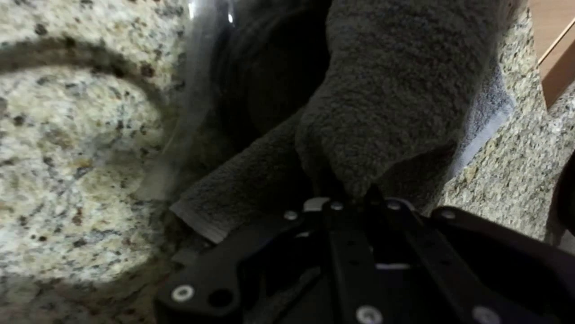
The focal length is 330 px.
Prompt: The towel near (x=386, y=98) — depth? Use centimeters.
Response: 14 centimetres.

Prompt: The counter near (x=76, y=179) vs point (x=317, y=286), which is nearer the lens?
Response: Point (x=317, y=286).

Prompt: Point (x=114, y=191) is how far from the camera? Use centimeters.
Response: 20 centimetres.

Prompt: When you look at this picture and think about how far things are from the camera, which would you say is nearer, point (x=80, y=48) or point (x=470, y=200)?
Response: Point (x=80, y=48).

Prompt: Can you estimate how far point (x=470, y=200) is from the towel near (x=386, y=98)? Use centimeters.
Response: 32 centimetres.

